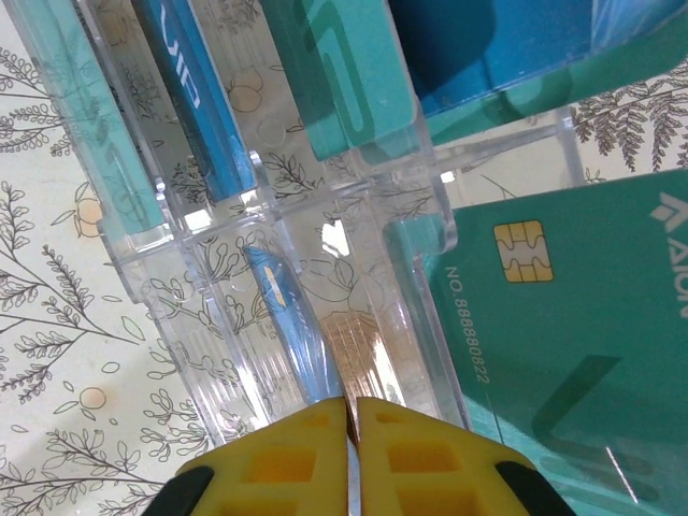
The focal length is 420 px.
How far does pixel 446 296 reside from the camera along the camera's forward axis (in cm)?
8.7

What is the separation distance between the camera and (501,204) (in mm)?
72

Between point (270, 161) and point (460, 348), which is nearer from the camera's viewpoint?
point (460, 348)

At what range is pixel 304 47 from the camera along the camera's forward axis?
0.273 ft

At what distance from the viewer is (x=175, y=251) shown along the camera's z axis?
150 millimetres

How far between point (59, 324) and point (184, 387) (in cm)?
4.9

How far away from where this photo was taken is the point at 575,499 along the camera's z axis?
83 millimetres

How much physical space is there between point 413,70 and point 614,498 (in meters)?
0.086

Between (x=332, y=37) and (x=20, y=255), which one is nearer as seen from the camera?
(x=332, y=37)

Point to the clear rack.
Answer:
(205, 312)

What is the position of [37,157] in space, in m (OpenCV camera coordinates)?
(-0.104, -0.033, 0.139)

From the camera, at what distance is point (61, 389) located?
153 millimetres

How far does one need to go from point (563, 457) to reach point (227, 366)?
0.119m

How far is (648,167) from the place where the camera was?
0.571 feet

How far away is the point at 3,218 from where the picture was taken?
0.460ft

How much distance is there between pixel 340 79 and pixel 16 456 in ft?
0.589

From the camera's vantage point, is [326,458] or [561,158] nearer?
[326,458]

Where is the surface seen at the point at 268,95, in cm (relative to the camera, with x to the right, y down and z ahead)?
(-2.7, -5.7, 14.6)
